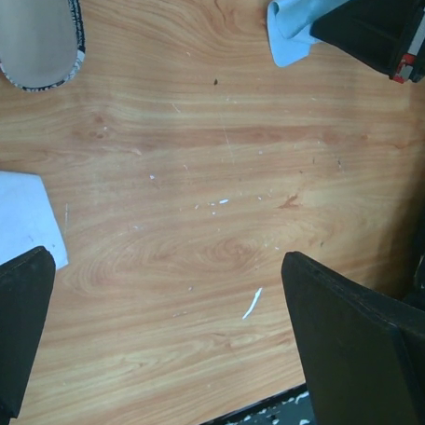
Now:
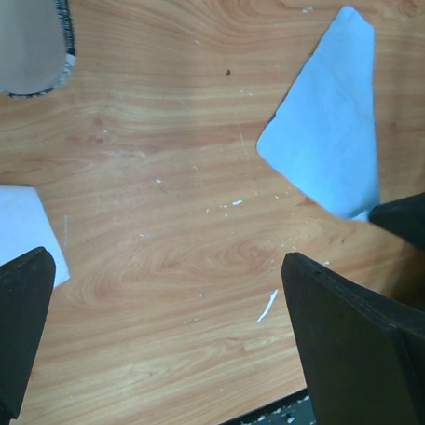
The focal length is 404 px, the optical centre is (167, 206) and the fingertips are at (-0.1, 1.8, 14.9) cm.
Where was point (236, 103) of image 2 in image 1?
[222, 110]
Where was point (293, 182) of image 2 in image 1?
[274, 185]
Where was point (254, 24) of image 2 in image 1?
[239, 41]
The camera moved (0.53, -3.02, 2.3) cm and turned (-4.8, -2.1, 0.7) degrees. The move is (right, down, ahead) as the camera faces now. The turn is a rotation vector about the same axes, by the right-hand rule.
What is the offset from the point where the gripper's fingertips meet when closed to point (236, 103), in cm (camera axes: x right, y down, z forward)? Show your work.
In image 1: (222, 110)
Lens distortion: small
Without the rotation = (222, 110) rotated by (4.8, 2.1, -0.7) degrees = (237, 72)
Parallax in y = 72 − 103 = -31 px
Pixels from centre = 72 − 206 = -134 px
Depth = (focal length × move down − pixels from centre × move ahead) / parallax = (404 × (-3.02) − (-134) × 2.3) / (-31) = (-1220.08 − (-308.2)) / (-31) = -911.88 / (-31) = 29.4 cm
Right of the camera = (x − centre x) × depth / focal length = (236 − 167) × 29.4 / 404 = 5.0 cm
Down from the camera = (y − centre y) × depth / focal length = (103 − 206) × 29.4 / 404 = -7.5 cm
From the fingertips = (right, down, depth) − fingertips = (5.0, -7.5, 29.4) − (-0.1, 1.8, 14.9) = (5.1, -9.3, 14.5) cm
Is that point where the fingertips would close? no
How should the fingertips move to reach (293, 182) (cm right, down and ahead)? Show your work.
In image 1: (274, 185)
Lens distortion: small
Without the rotation = (274, 185) rotated by (4.8, 2.1, -0.7) degrees = (290, 149)
Parallax in y = 149 − 182 = -33 px
Pixels from centre = 149 − 206 = -57 px
Depth = (focal length × move down − pixels from centre × move ahead) / parallax = (404 × (-3.02) − (-57) × 2.3) / (-33) = (-1220.08 − (-131.1)) / (-33) = -1088.98 / (-33) = 33.0 cm
Right of the camera = (x − centre x) × depth / focal length = (293 − 167) × 33.0 / 404 = 10.3 cm
Down from the camera = (y − centre y) × depth / focal length = (182 − 206) × 33.0 / 404 = -2.0 cm
From the fingertips = (right, down, depth) − fingertips = (10.3, -2.0, 33.0) − (-0.1, 1.8, 14.9) = (10.4, -3.8, 18.1) cm
Is that point where the fingertips would close? no
